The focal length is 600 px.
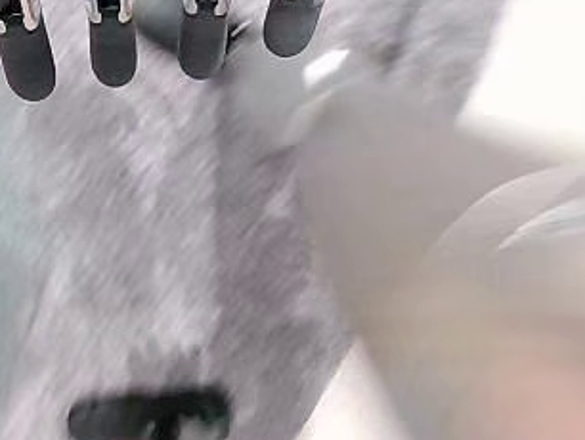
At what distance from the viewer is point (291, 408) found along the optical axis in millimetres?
730

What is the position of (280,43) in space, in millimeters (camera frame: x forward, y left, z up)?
(188, 4, 54)

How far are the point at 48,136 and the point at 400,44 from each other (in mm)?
383

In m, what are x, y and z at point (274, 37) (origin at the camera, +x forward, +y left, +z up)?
(0.188, 0.005, 0.056)

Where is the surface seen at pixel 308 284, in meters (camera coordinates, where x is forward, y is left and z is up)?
(0.704, -0.017, -0.073)

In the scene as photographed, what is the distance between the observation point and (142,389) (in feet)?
2.19

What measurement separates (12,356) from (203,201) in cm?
27.0

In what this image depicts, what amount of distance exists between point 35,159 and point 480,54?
489 millimetres

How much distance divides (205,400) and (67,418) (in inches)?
6.20

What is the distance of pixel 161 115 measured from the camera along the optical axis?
0.61 metres

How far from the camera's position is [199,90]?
62.1 cm

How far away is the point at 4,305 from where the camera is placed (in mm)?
597

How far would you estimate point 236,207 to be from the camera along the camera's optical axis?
65.9 centimetres

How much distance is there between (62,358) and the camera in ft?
2.06

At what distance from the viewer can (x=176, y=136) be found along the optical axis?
0.62m

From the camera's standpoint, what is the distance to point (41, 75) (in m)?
0.16
